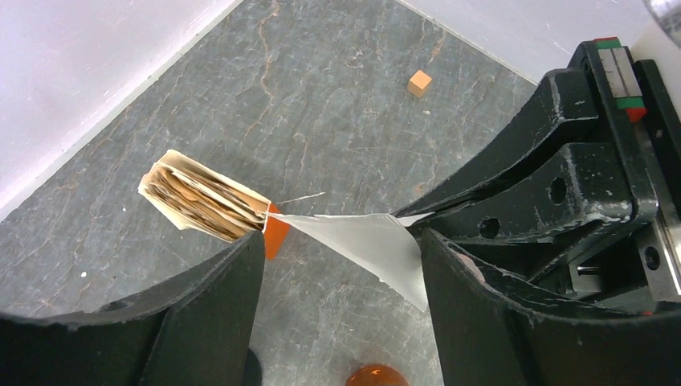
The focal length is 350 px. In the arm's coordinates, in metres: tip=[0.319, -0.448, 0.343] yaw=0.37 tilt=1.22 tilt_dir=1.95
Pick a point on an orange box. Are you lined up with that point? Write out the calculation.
Orange box: pixel (419, 82)
Going straight down, the gripper lands at: (346, 291)
Error right in the picture ≈ 0.111 m
Error up in the picture ≈ 0.299 m
Picture right, in the arm's axes = (cos(yaw), sin(yaw)) = (cos(0.37), sin(0.37)) = (0.932, 0.362)
Picture up, in the arm's axes = (-sin(yaw), cos(yaw)) = (-0.362, 0.932)
Move = error right × picture right + error up × picture up = 0.111 × (0.932, 0.362) + 0.299 × (-0.362, 0.932) = (-0.005, 0.319) m
Goal = tip + move = (0.319, -0.448) + (-0.005, 0.319) = (0.314, -0.129) m
Distance to move = √((-0.005)² + 0.319²) = 0.319 m
Lined up (within 0.02 m)? 0.319 ≥ 0.02, so no
